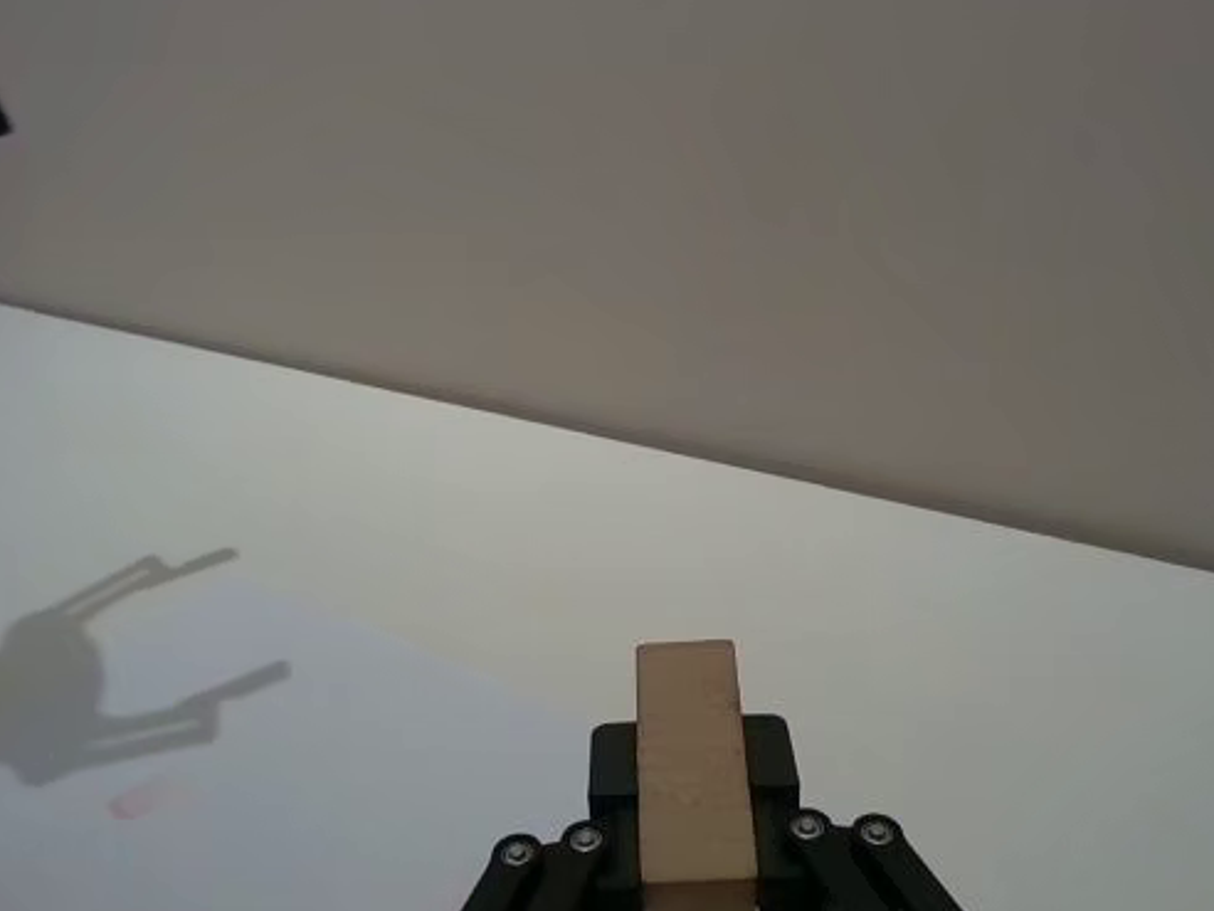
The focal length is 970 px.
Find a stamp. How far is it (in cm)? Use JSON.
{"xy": [687, 712], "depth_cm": 15.6}
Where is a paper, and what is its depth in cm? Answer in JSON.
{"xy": [173, 894], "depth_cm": 28.1}
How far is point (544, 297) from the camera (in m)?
0.47
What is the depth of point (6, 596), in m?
0.39
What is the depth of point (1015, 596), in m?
0.37
